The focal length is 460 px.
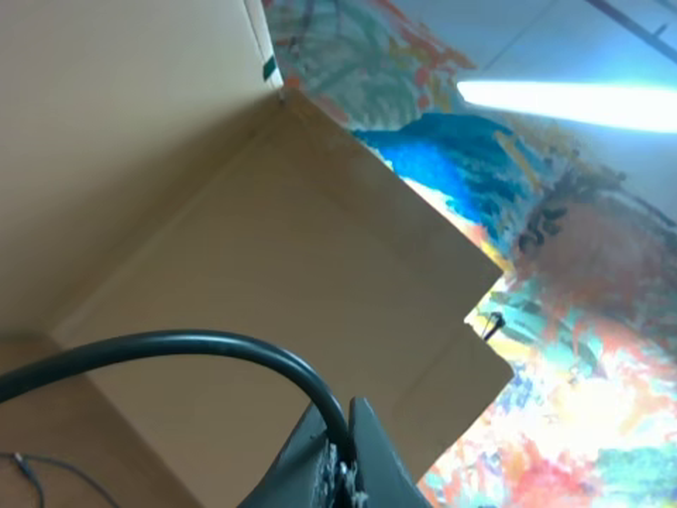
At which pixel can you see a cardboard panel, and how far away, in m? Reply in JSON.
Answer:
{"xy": [247, 268], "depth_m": 1.007}

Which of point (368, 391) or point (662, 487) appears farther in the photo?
point (662, 487)

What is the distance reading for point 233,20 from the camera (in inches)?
29.89

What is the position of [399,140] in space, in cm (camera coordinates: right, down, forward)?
(35.1, -64.9, 261.0)

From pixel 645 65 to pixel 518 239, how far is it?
1098mm

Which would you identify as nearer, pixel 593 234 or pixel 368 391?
pixel 368 391

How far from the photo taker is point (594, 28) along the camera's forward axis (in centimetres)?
243.2

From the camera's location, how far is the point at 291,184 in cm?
103.2

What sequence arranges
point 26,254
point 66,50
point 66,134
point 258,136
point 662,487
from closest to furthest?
point 66,50
point 66,134
point 26,254
point 258,136
point 662,487

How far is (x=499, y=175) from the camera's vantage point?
2.522 m

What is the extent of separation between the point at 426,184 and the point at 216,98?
1832 mm

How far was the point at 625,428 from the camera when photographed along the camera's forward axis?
2.244m

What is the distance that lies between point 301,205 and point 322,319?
0.842 ft

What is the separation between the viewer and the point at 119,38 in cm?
61.2

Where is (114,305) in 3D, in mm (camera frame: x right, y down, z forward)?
(-493, 113, 1012)

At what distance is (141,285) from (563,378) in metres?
2.134

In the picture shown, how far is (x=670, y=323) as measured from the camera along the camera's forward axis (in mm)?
2305

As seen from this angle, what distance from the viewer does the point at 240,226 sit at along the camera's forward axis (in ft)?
3.356
